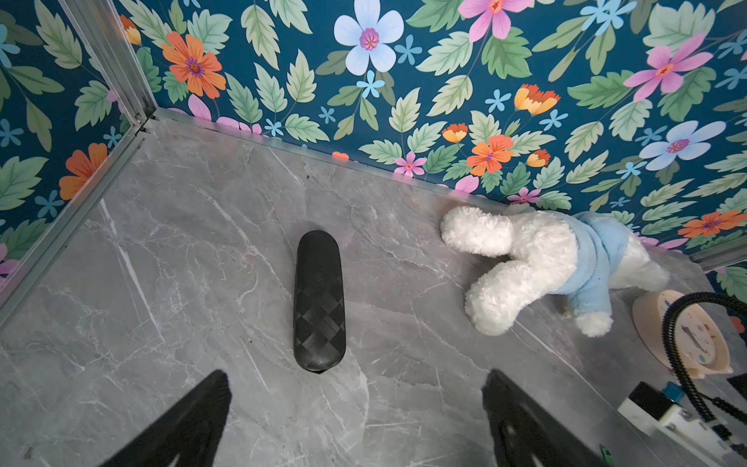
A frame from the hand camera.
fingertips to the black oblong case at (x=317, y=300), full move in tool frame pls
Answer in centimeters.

left 5.2, down 11.7, forward 18.1

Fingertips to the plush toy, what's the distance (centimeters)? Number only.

39.3

